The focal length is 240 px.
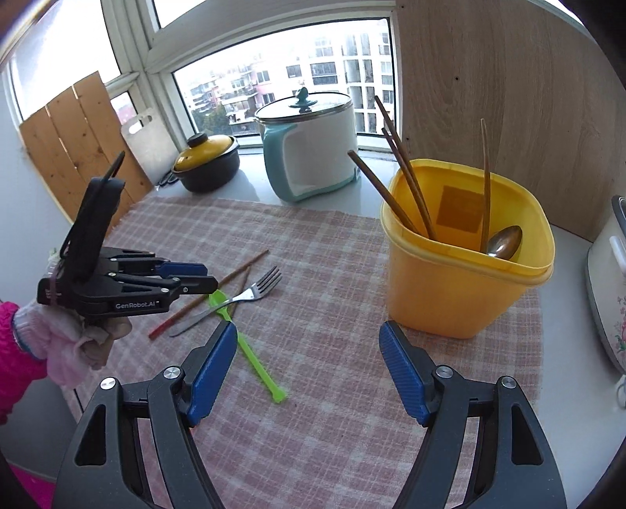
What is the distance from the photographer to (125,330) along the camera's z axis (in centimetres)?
16.4

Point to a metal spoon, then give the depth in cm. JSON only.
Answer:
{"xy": [505, 242], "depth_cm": 16.9}

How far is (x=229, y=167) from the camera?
1.580 ft

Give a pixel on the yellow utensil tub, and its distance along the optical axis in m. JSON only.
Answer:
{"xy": [470, 254], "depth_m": 0.119}

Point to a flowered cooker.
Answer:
[609, 297]

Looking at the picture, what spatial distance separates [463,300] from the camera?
15.5cm

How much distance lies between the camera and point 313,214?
1.246 feet

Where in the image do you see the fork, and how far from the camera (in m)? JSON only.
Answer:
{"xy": [250, 291], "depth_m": 0.304}

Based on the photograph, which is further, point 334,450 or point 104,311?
point 334,450

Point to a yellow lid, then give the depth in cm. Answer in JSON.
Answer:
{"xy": [206, 148], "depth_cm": 44.7}

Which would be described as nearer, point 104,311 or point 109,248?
point 104,311

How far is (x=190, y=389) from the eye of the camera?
0.218ft

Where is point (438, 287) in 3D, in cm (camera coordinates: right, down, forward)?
(9.5, 2.0, 15.8)

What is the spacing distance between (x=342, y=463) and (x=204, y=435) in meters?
0.148

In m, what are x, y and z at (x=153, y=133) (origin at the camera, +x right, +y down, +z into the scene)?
(-0.477, -0.391, 0.552)

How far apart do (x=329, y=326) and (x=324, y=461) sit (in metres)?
0.148

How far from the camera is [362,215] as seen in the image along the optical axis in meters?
0.363

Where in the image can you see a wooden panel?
(508, 98)

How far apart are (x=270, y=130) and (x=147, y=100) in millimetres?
577

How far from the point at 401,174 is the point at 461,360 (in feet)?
0.646

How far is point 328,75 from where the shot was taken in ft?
1.427

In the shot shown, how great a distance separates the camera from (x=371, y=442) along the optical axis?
0.171m

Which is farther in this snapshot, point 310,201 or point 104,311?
point 310,201
